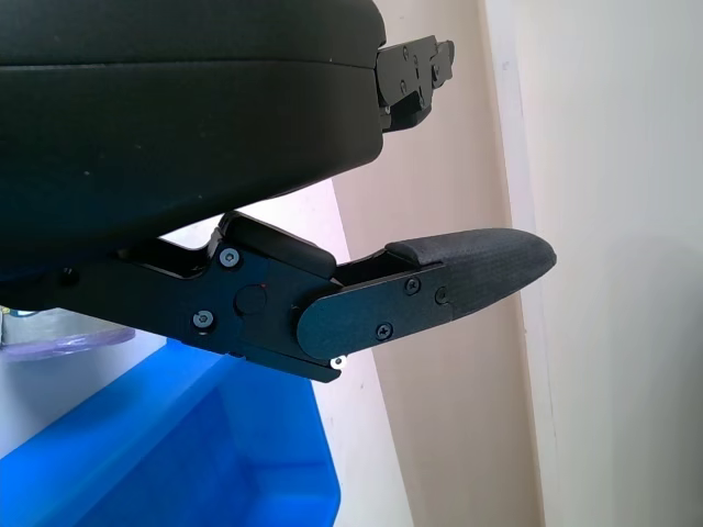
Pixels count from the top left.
Give me the range from the camera to the point at column 89, row 429.
A) 8.3 centimetres B) 17.5 centimetres
B

Would the point at column 186, row 474 be farther from the viewpoint than the point at column 466, row 146?
A) No B) Yes
A

How far away does the point at column 489, row 191 sit from the point where this was shot?
A) 12.0 centimetres B) 58.5 centimetres C) 34.5 centimetres D) 20.3 centimetres
B

